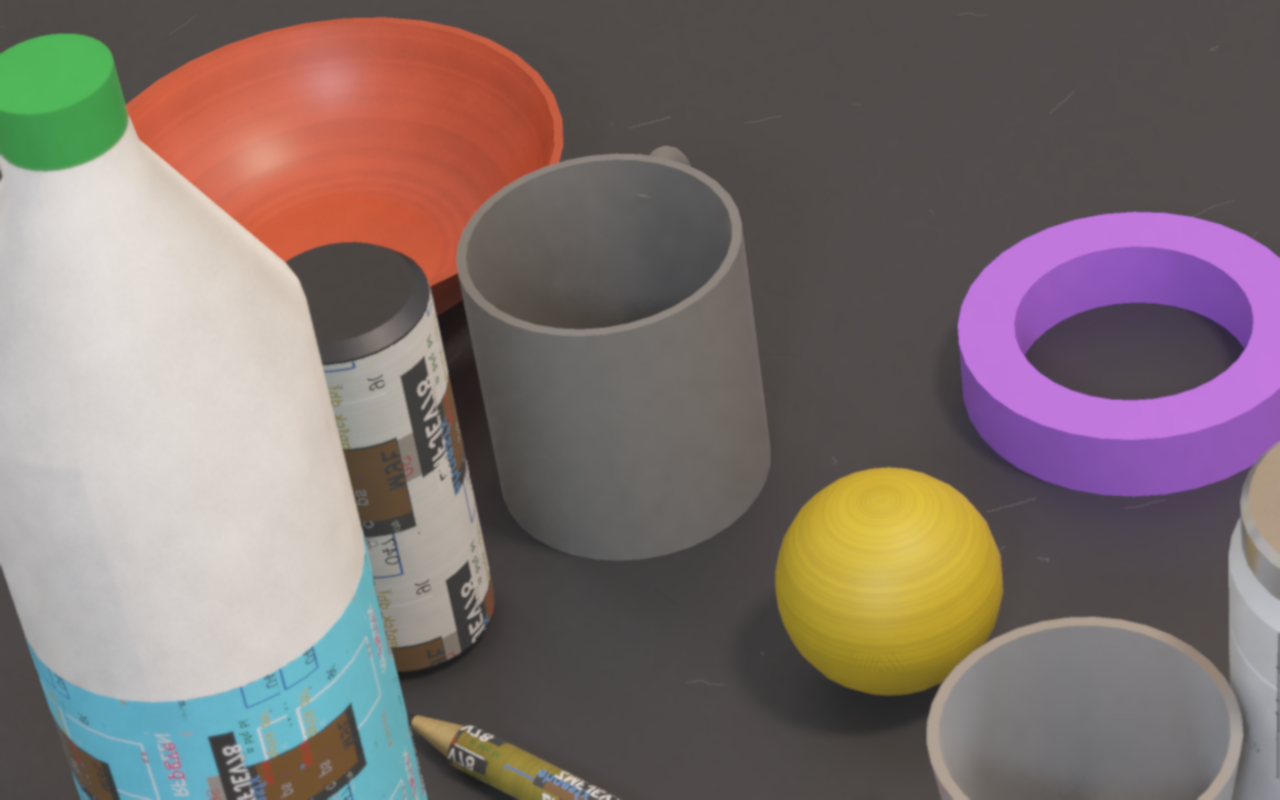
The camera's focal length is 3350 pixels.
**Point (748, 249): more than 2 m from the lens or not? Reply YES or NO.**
NO

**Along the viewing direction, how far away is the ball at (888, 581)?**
It's about 0.951 m away.

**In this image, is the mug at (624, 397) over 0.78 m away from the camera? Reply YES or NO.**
YES

